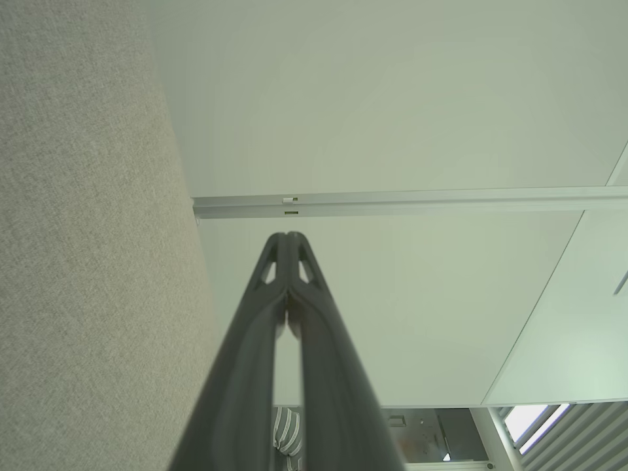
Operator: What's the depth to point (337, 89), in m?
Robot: about 0.574 m
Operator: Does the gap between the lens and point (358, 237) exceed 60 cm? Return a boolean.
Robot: true
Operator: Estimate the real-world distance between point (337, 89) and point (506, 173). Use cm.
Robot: about 38.3 cm
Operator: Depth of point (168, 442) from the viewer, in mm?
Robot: about 296 mm
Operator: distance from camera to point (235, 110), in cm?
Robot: about 59.7 cm
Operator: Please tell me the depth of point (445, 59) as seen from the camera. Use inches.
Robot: about 21.5 in
